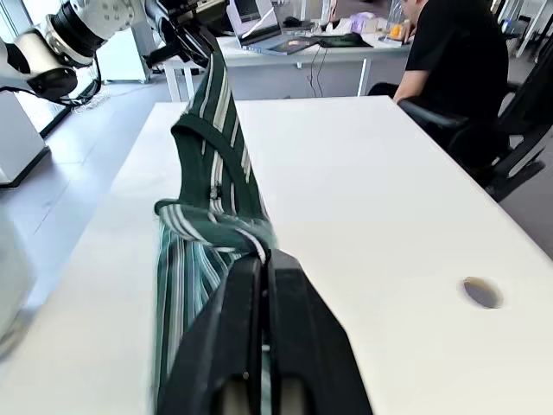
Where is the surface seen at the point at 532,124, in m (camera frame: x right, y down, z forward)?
(0.825, -0.318, 0.827)

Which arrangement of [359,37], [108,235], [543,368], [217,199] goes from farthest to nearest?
[359,37] → [108,235] → [543,368] → [217,199]

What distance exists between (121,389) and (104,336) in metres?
0.066

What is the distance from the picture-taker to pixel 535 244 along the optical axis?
0.384m

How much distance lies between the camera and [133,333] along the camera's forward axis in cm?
29.6

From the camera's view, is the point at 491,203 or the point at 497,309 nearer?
the point at 497,309

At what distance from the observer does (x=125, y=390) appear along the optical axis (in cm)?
25.8

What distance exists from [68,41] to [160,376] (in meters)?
0.438

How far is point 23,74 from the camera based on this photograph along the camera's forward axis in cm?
34.0

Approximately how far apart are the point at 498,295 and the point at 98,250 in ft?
1.776

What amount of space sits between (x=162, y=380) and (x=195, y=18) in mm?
399

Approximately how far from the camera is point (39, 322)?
30.7 cm

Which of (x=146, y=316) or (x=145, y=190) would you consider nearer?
(x=146, y=316)

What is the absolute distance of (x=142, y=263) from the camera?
0.360m

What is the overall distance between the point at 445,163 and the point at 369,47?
83.9 centimetres

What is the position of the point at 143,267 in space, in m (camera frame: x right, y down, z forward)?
(-0.177, 0.059, 0.355)

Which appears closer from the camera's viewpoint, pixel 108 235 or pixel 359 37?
pixel 108 235

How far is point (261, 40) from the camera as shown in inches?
42.04

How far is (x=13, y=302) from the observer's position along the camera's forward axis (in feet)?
0.915

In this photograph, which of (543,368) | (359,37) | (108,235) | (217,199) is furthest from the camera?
(359,37)

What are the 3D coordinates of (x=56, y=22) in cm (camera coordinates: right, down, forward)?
(-29.0, -26.7, 33.9)

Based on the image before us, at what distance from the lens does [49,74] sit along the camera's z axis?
13.93 inches
